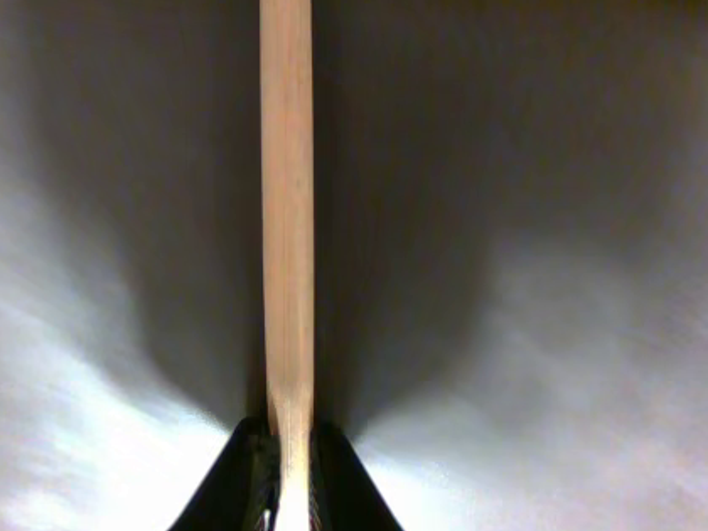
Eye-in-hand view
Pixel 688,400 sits 10 cm from the camera.
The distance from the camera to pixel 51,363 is 9 cm.
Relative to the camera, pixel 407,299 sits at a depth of 9 cm.
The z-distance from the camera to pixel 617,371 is 10 cm.
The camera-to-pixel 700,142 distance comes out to 8 cm.
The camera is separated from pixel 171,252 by 8 cm.
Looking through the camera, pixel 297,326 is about 9 cm away.
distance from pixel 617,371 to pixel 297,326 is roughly 5 cm
